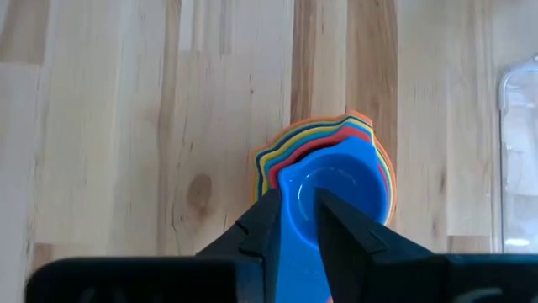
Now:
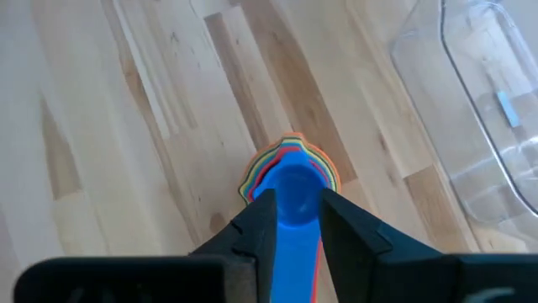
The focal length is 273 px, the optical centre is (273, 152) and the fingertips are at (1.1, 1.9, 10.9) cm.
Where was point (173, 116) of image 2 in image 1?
[204, 26]
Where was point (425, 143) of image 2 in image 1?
[492, 207]
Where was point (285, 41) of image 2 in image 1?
[382, 3]
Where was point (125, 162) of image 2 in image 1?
[116, 56]
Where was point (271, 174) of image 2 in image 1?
[316, 157]
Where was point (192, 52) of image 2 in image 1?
out of view
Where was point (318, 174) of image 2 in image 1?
[379, 184]
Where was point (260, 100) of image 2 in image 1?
[321, 59]
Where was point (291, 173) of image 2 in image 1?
[344, 167]
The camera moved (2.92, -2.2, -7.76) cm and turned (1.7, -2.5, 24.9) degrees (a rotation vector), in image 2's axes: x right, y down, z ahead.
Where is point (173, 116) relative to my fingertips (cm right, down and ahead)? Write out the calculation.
Same point in image 1: (204, 26)
Lens distortion: small
Corrected for the turn = (204, 26) rotated by (-1.7, 2.5, -24.9) degrees = (173, 74)
Parallax in y = 74 - 116 = -42 px
Pixels from centre = 74 - 152 = -78 px
Depth = (focal length * move down - pixels from centre * move ahead) / parallax = (273 * (-2.2) - (-78) * (-7.76)) / (-42) = (-600.6 - 605.28) / (-42) = -1205.88 / (-42) = 28.7 cm
Right of the camera = (x - centre x) * depth / focal length = (173 - 273) * 28.7 / 273 = -10.5 cm
Down from the camera = (y - centre y) * depth / focal length = (116 - 152) * 28.7 / 273 = -3.8 cm
From the fingertips = (right, down, depth) - fingertips = (-10.5, -3.8, 28.7) - (1.1, 1.9, 10.9) = (-11.6, -5.7, 17.8) cm
Would closing now pinch that exact spot? no
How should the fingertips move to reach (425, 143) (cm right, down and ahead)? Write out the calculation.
Same point in image 1: (492, 207)
Lens distortion: small
Corrected for the turn = (492, 207) rotated by (-1.7, 2.5, -24.9) degrees = (517, 113)
Parallax in x = 517 - 425 = 92 px
Pixels from centre = 517 - 273 = 244 px
Depth = (focal length * move right - pixels from centre * move ahead) / parallax = (273 * 2.92 - 244 * (-7.76)) / 92 = (797.16 - (-1893.44)) / 92 = 2690.6 / 92 = 29.2 cm
Right of the camera = (x - centre x) * depth / focal length = (425 - 273) * 29.2 / 273 = 16.3 cm
Down from the camera = (y - centre y) * depth / focal length = (143 - 152) * 29.2 / 273 = -1.0 cm
From the fingertips = (right, down, depth) - fingertips = (16.3, -1.0, 29.2) - (1.1, 1.9, 10.9) = (15.2, -2.9, 18.3) cm
Would closing now pinch that exact spot? no
